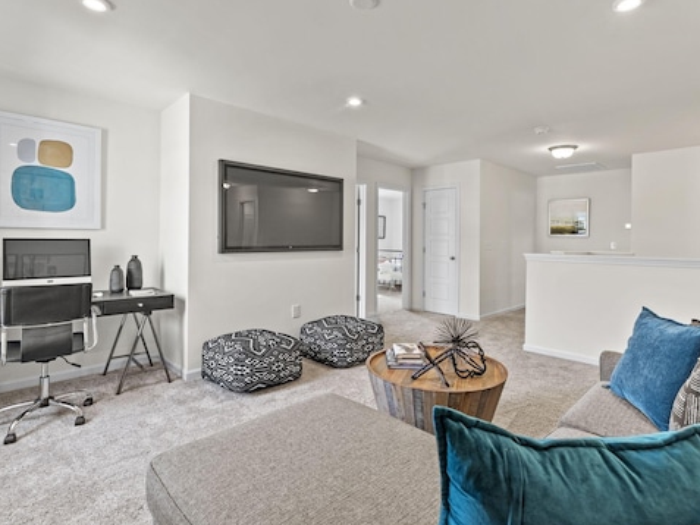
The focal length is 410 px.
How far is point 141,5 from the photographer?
84.8 inches

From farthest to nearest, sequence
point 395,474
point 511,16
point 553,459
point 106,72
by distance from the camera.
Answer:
point 106,72, point 511,16, point 395,474, point 553,459

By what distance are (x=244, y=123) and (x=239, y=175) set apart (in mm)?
489

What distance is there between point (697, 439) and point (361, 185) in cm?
544

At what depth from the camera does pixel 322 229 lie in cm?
445

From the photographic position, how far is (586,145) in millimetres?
5013

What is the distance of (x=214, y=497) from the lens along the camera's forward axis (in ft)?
3.73

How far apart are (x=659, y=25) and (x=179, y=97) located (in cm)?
348

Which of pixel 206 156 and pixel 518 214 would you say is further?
pixel 518 214

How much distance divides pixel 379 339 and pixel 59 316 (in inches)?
104

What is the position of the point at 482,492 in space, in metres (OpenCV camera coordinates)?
(0.18, 0.31, 0.56)

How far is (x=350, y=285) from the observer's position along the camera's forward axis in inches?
189

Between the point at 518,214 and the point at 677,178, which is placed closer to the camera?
the point at 677,178

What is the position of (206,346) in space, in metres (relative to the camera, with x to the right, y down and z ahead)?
(-1.20, 0.70, 3.48)

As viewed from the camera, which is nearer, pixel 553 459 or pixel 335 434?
pixel 553 459

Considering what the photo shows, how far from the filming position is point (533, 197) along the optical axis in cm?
738

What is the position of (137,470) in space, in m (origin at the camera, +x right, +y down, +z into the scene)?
(-1.10, 1.07, 2.18)

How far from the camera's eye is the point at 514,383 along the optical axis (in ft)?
11.0

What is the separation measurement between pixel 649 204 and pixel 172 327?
19.8ft

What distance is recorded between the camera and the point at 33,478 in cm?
209

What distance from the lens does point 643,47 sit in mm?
2473

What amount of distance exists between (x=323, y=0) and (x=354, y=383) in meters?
2.71

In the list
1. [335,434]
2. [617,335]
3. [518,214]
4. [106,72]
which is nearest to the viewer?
[335,434]
